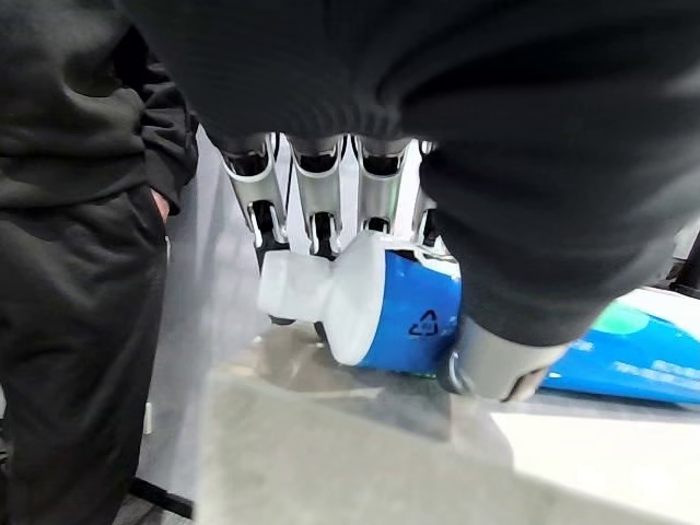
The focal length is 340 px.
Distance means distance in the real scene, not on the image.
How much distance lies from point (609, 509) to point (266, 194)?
0.173 metres

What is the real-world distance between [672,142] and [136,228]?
0.489m

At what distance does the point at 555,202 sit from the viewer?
0.058 metres

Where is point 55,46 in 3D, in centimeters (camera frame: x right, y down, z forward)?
(-30.1, -23.9, 33.2)

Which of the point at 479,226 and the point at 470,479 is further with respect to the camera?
the point at 470,479

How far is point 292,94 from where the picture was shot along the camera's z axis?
0.223 feet

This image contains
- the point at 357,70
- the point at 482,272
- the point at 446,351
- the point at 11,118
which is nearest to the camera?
the point at 357,70

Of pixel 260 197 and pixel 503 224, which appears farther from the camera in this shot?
pixel 260 197

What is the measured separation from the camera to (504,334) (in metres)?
0.098

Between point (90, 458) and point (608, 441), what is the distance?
0.573 meters

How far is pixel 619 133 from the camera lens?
45 millimetres

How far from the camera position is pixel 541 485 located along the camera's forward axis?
0.409 ft

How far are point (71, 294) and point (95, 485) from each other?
274mm

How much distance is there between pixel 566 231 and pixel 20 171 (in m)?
0.484

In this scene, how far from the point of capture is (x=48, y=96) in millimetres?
341

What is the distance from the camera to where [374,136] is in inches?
3.09

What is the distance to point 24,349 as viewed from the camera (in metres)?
0.386

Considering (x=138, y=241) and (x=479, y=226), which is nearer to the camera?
(x=479, y=226)

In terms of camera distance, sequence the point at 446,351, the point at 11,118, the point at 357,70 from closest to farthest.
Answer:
the point at 357,70
the point at 446,351
the point at 11,118

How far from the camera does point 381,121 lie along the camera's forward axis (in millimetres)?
72

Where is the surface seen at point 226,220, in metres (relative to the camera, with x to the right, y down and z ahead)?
(-0.252, -0.125, 0.657)

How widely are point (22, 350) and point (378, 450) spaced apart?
468mm

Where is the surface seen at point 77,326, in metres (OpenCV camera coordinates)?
(-0.328, 0.048, 0.399)
